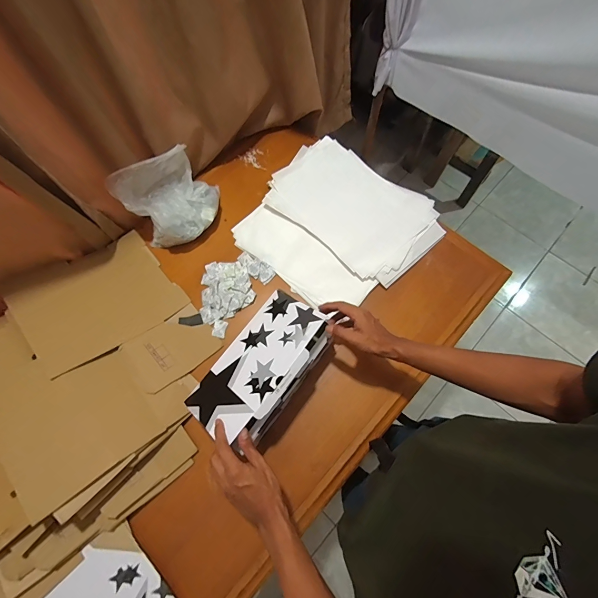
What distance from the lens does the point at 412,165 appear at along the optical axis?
1.75m

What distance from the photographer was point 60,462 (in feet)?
1.88

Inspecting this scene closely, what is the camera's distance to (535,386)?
1.412 feet

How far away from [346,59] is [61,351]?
1.03 meters

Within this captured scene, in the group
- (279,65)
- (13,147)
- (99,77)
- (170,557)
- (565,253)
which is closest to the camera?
(13,147)

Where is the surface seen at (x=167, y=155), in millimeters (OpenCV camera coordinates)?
(-296, -325, 736)

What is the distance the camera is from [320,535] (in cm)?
128.2

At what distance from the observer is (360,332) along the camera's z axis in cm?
57.0

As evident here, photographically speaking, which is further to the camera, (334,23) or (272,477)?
(334,23)

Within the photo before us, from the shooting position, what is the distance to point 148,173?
0.76 metres

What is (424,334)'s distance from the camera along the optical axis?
29.39 inches

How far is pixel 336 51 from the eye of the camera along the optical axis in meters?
0.88

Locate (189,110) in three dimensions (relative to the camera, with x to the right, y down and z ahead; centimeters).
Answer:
(-24.8, -42.8, 74.2)

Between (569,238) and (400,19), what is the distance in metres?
1.43

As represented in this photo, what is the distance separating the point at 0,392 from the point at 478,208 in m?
1.95

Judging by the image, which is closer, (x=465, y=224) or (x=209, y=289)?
(x=209, y=289)

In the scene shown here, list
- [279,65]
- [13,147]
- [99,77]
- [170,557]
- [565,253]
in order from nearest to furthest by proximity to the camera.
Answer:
[13,147], [99,77], [170,557], [279,65], [565,253]

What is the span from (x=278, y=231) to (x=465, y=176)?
1.29m

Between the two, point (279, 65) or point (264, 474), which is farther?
point (279, 65)

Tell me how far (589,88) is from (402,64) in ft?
1.51

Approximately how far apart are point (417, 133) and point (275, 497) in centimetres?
178.7

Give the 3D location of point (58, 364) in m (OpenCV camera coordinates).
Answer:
(-0.484, 0.132, 0.658)

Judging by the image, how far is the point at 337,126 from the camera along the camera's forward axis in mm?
1082
